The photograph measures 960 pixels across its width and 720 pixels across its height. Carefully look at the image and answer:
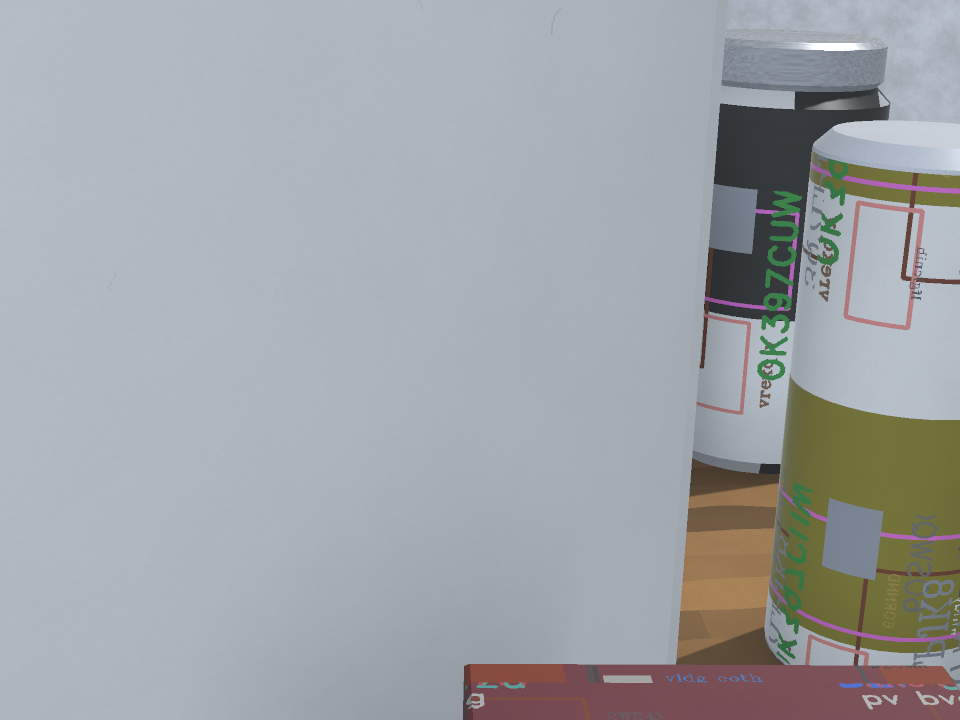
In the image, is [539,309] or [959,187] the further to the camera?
[959,187]

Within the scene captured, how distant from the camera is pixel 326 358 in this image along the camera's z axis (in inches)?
7.65

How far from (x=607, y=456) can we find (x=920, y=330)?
0.10 meters

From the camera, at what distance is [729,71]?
1.431 feet

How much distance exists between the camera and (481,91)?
0.658 ft

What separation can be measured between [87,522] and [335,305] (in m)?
0.04

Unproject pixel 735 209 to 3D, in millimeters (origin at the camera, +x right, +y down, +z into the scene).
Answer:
(82, -49, 442)

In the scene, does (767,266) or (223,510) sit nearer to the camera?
(223,510)

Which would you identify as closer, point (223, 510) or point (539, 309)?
point (223, 510)

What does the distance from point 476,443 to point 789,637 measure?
0.498 ft

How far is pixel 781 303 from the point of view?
0.45 meters

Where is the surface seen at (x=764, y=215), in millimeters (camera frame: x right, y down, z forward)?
(91, -46, 439)

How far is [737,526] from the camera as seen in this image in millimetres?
428

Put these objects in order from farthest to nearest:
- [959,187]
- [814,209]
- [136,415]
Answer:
1. [814,209]
2. [959,187]
3. [136,415]

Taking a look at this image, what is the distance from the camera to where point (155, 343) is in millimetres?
176

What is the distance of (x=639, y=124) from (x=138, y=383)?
94 mm

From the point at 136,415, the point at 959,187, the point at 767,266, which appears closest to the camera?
the point at 136,415

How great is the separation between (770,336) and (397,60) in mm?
283

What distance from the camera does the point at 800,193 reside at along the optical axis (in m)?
0.43

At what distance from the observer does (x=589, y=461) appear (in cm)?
23.6

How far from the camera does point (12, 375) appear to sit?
0.17 m

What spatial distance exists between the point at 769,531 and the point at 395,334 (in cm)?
25.2

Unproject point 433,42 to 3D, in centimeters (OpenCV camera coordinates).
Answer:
(-0.7, -4.5, 19.3)
